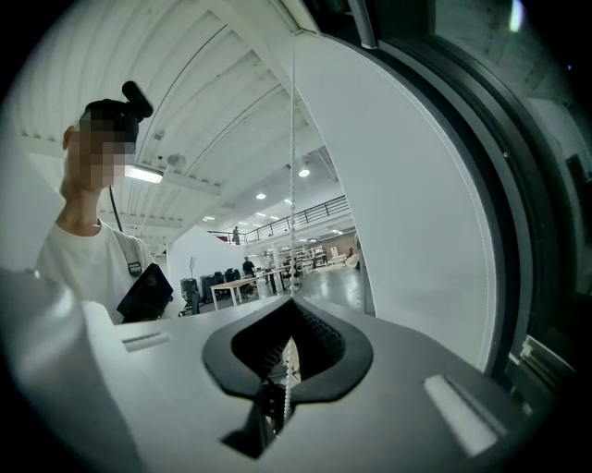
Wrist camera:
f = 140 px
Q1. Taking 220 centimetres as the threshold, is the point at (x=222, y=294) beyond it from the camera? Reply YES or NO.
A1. YES

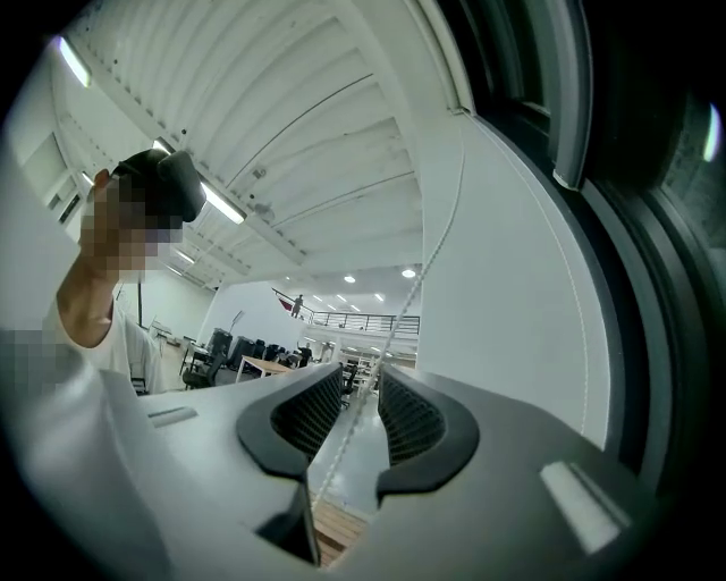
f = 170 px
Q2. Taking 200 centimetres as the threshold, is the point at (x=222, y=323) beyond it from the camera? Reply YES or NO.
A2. YES

